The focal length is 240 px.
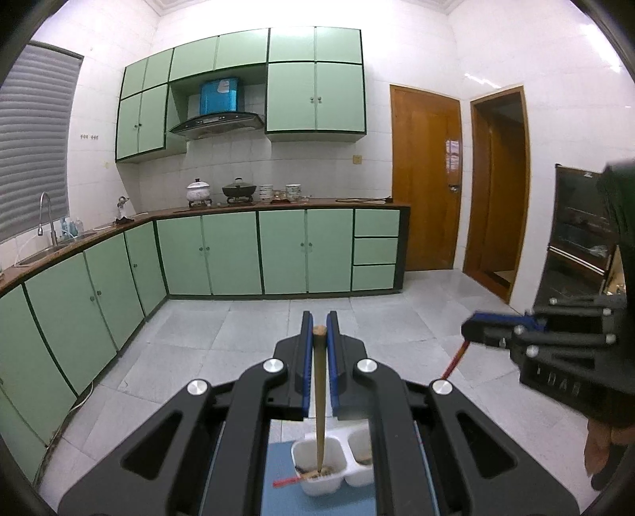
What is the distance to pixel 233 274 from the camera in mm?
1943

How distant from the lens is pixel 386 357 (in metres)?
1.331

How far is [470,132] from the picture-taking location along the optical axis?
81.47 inches

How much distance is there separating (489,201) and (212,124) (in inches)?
116.17

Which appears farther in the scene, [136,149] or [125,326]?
[136,149]

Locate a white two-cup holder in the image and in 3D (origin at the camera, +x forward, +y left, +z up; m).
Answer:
[337, 464], at (0.252, -0.026, -0.287)

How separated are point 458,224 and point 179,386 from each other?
3.040m

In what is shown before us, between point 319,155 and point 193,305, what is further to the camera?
point 319,155

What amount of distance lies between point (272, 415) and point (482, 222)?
9.972ft

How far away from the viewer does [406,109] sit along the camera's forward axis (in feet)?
6.781

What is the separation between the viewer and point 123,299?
4.192 feet

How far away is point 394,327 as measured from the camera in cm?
162.3

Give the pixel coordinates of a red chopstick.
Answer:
[288,482]

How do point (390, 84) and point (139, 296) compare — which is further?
point (390, 84)

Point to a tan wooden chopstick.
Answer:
(320, 397)

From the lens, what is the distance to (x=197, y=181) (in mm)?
1919

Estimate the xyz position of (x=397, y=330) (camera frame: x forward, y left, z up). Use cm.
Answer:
(158.1, -53.8, -48.7)

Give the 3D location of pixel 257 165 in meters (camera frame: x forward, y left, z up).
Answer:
(2.174, 0.592, 0.915)

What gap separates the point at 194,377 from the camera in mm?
1122

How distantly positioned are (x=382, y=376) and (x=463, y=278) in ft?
9.313
